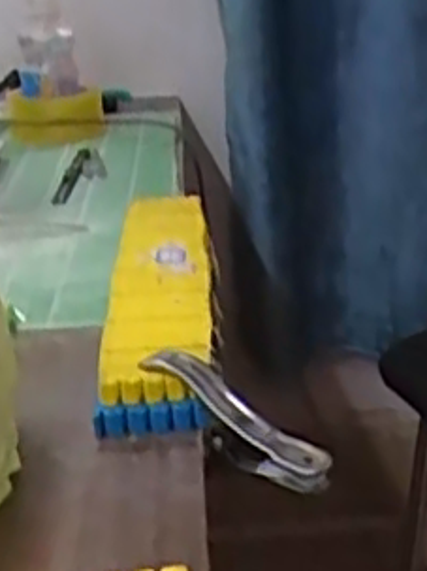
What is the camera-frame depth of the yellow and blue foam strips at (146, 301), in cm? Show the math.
Opposite edges: (166, 196), (148, 434)
Real size across the line of sight ≈ 15.5 cm
Size in the image = sqrt((166 - 148)^2 + (434 - 196)^2) = 239 px
Focal length ≈ 1070 px
Distance = focal length * real size / size in the image = 1070 * 15.5 / 239 = 69.4 cm
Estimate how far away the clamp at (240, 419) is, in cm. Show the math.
Opposite edges: (146, 357), (322, 490)
Real size across the line of sight ≈ 11.2 cm
Size in the image = sqrt((322 - 146)^2 + (490 - 357)^2) = 221 px
Distance = focal length * real size / size in the image = 1070 * 11.2 / 221 = 54.2 cm
